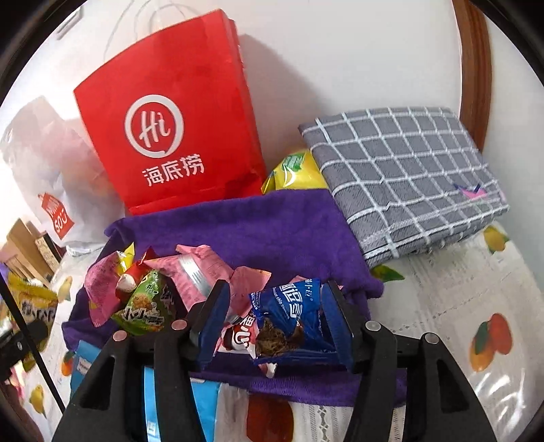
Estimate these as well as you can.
**what is distance of the spot at pixel <426, 127> to the camera
Round it.**
approx. 10 in

**Find the distance between the blue cookie packet at <292, 316> and the camera. Round it.**
approx. 5 in

**I need to know which of the spot at pixel <264, 378> and the spot at pixel <352, 102> is farther from the camera.**
the spot at pixel <352, 102>

**Estimate how far the purple towel at <272, 235> lies from the blue cookie packet at <292, 316> in the physical scene. Round it.**
approx. 5 in

